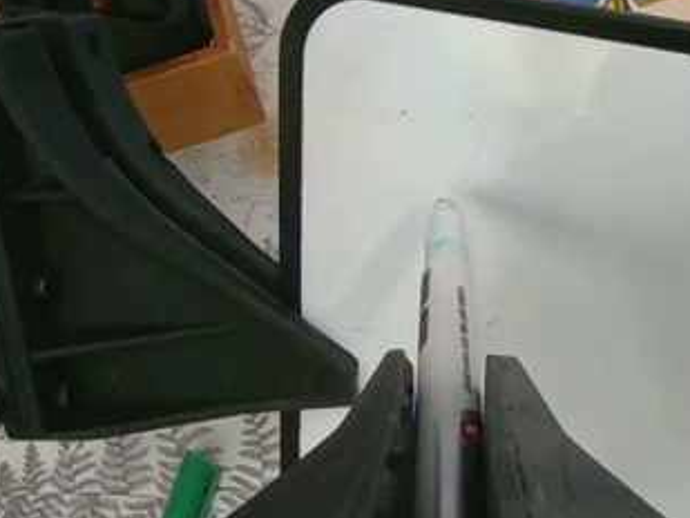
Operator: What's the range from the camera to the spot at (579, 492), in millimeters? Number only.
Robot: 89
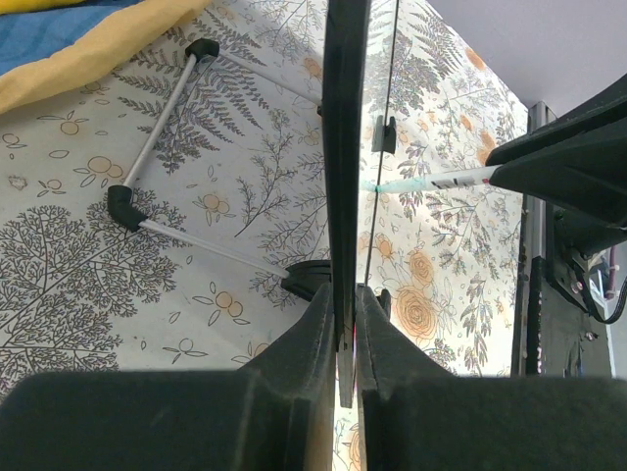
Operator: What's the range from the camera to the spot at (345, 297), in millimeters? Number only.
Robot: 101
